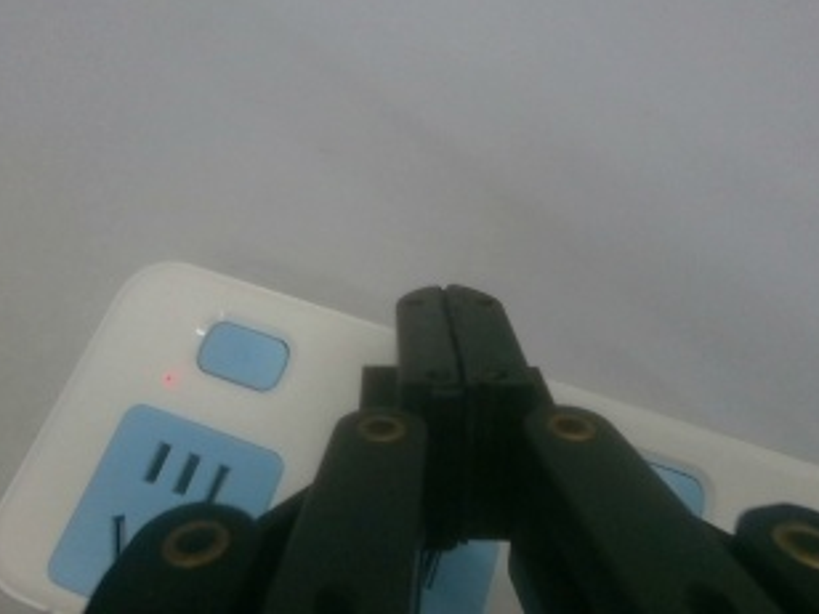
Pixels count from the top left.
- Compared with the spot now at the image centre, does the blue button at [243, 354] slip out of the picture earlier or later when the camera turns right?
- Earlier.
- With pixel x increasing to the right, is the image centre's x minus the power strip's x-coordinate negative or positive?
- Positive.
